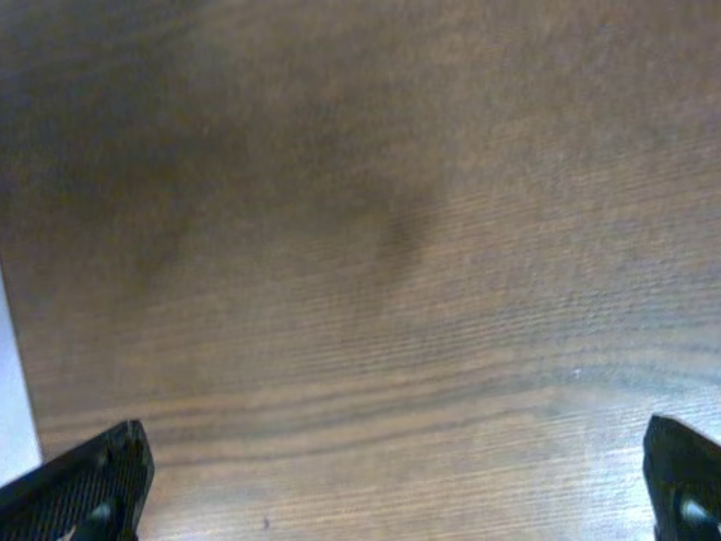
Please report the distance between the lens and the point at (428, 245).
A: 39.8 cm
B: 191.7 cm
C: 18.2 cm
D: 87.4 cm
C
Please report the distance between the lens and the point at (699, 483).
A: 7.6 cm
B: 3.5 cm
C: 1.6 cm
A
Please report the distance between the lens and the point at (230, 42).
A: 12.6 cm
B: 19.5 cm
B
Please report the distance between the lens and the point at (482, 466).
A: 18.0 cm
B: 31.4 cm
A
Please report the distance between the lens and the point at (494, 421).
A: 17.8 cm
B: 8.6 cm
A
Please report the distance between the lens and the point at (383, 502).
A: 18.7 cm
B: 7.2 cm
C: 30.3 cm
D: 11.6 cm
A
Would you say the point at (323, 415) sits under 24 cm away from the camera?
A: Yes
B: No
A
